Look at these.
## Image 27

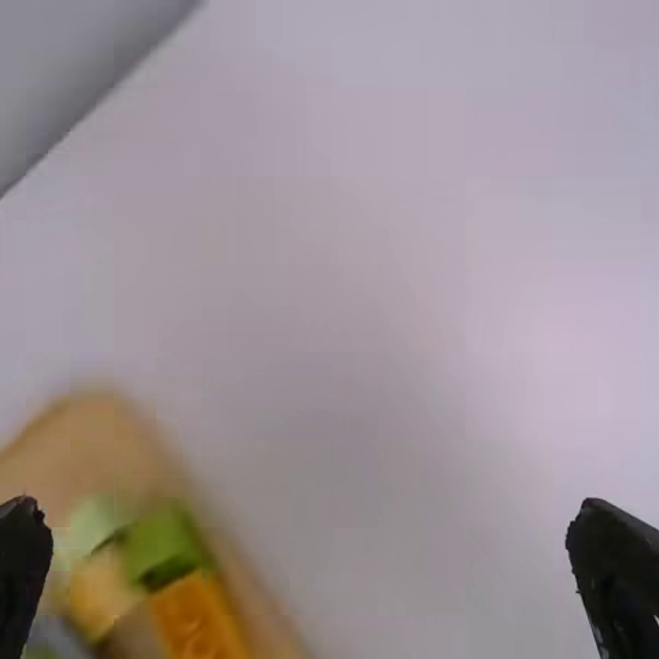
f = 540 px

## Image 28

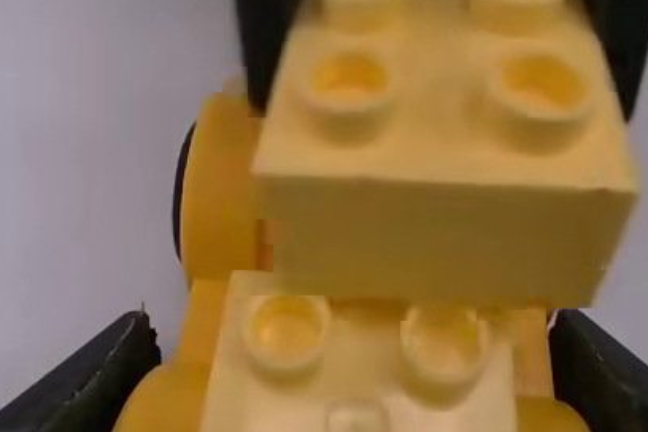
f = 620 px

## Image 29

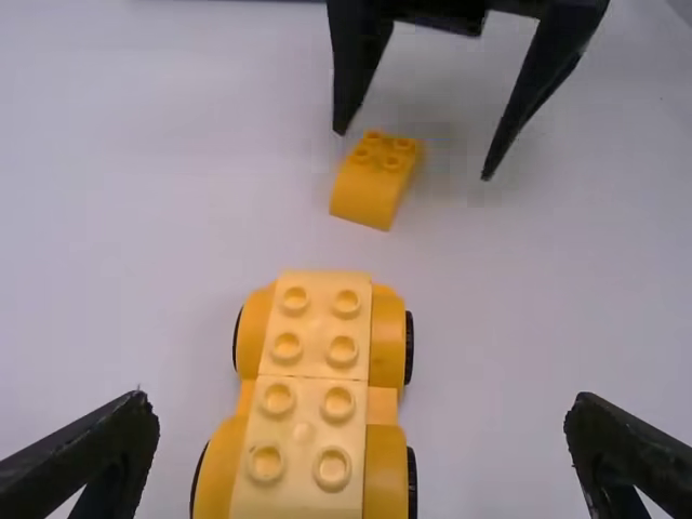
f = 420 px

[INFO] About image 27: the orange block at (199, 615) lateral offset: Left 2 inches
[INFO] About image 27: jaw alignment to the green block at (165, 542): Left 3 inches, down 5 inches
